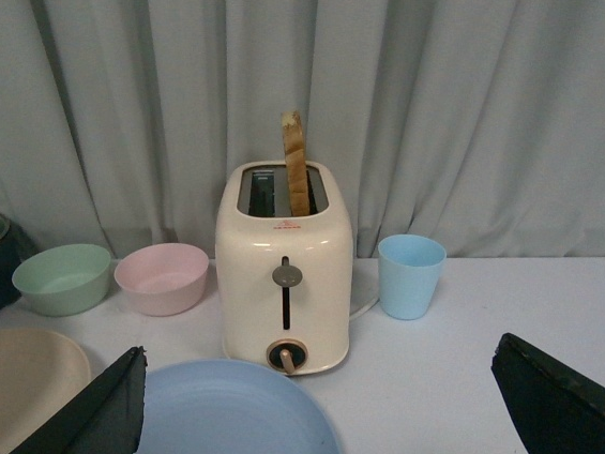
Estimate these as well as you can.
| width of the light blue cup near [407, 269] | 6.5 cm. |
